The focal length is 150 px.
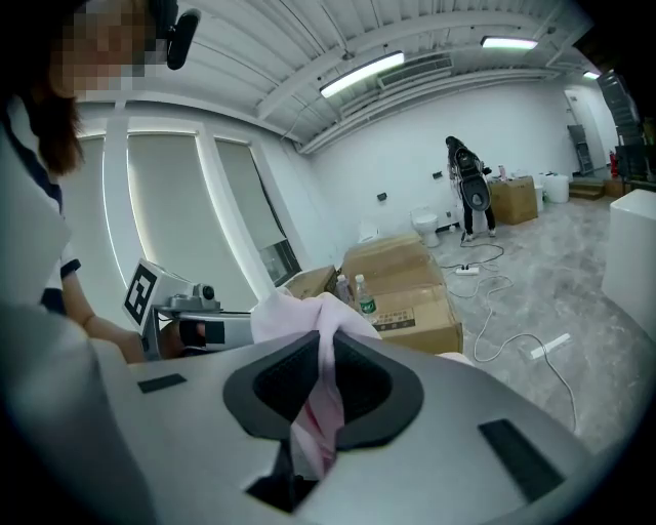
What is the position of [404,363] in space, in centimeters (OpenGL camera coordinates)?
(3.5, -5.0, -6.1)

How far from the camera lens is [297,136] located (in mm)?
2565

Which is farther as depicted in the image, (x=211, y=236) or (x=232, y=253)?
(x=232, y=253)

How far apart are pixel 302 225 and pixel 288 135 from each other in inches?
69.51

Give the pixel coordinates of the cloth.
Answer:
[304, 313]

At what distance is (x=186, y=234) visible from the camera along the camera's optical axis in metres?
1.050

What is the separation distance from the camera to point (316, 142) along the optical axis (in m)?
2.635

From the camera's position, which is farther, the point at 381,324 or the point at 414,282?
the point at 414,282

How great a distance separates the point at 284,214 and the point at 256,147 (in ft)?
3.806

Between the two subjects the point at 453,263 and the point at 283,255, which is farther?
the point at 283,255

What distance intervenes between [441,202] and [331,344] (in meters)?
3.271

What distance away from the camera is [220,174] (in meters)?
1.265

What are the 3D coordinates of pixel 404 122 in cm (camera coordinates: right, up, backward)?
(138.4, 250.5, -217.6)

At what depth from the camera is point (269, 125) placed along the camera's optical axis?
186.1 cm

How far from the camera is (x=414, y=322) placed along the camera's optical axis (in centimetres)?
53.3

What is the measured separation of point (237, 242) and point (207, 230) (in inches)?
12.35

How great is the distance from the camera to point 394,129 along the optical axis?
2301mm

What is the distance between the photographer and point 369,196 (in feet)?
9.570
